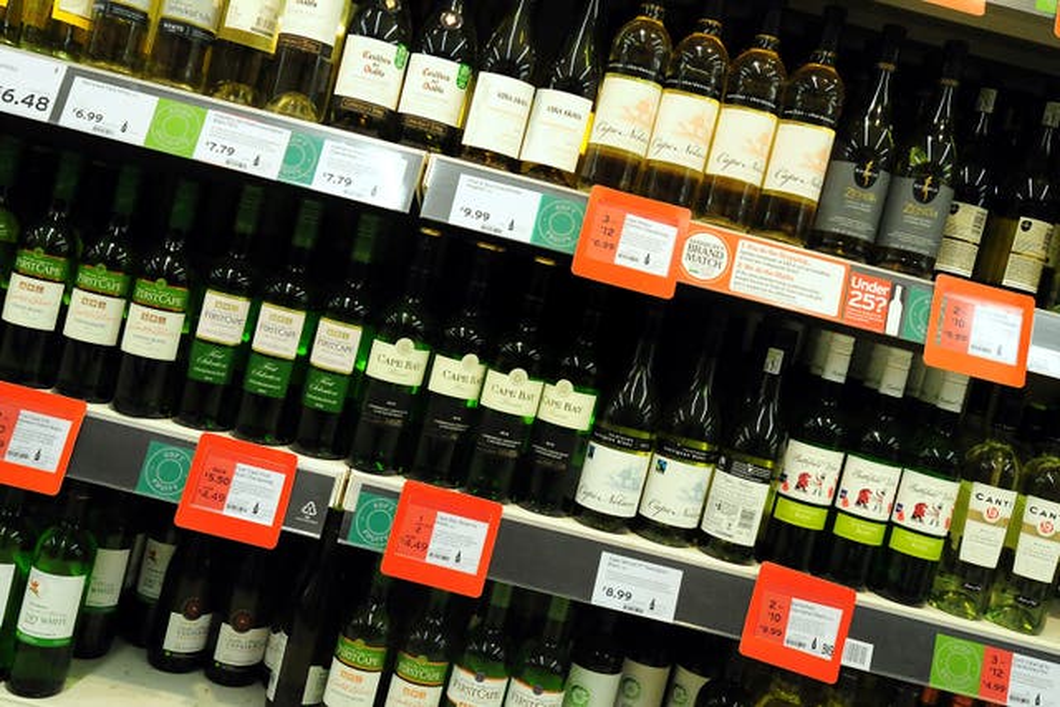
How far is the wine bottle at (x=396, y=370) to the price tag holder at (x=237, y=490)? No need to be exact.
Approximately 24 centimeters
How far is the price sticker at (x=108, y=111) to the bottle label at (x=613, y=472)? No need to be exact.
Approximately 69 centimeters
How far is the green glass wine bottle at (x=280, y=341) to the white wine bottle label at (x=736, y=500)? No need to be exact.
Approximately 57 centimeters
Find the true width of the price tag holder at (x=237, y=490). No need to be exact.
Approximately 12 centimeters
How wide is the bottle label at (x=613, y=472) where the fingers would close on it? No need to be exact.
Approximately 7 centimeters
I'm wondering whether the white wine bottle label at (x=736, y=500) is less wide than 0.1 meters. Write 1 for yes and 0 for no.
1
